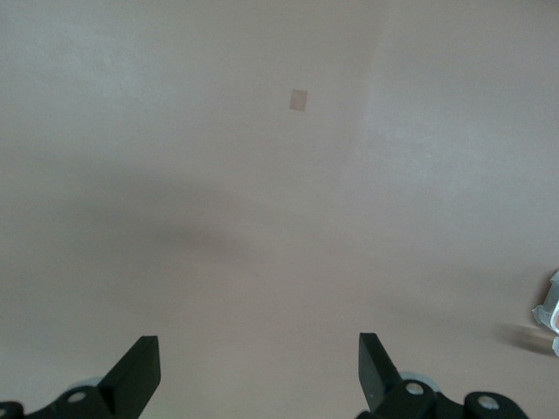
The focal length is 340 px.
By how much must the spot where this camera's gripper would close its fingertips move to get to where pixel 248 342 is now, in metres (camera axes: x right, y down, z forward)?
(-0.047, 0.158, 0.410)

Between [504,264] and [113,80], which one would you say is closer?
[113,80]

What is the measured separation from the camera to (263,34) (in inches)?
19.46

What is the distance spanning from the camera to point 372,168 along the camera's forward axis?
0.52 meters

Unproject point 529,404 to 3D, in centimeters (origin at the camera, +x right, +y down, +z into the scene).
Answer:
(42.9, 33.2, 58.4)

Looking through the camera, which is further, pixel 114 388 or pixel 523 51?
pixel 523 51

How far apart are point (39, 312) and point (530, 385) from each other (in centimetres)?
85.0

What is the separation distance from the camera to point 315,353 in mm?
576

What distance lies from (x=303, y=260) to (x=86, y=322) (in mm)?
385

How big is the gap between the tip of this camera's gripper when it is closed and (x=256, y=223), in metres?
0.38

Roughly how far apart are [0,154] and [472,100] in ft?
2.41

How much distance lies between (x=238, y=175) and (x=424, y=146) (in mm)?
291

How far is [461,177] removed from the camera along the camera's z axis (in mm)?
523

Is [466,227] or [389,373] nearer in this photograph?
[389,373]

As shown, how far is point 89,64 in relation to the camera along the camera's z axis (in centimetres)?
50.5

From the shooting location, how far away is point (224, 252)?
549 mm

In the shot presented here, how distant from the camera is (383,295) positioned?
0.56 m

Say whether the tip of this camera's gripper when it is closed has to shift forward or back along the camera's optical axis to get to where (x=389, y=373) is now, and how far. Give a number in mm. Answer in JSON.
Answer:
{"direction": "back", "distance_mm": 50}

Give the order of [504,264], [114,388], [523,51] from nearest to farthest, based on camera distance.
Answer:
[114,388]
[523,51]
[504,264]

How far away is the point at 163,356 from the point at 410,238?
0.46 meters

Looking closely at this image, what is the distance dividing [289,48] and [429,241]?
0.37 metres

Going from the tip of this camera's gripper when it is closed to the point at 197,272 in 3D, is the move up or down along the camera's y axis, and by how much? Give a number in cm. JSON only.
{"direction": "down", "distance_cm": 3.5}

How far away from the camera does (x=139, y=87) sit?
51.0cm

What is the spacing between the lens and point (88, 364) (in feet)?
1.92

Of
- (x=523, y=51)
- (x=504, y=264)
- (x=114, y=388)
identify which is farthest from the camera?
(x=504, y=264)

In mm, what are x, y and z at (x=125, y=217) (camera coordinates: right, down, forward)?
(-252, 7, 542)

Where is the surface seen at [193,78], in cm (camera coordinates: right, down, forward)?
(-13.3, -20.2, 50.6)
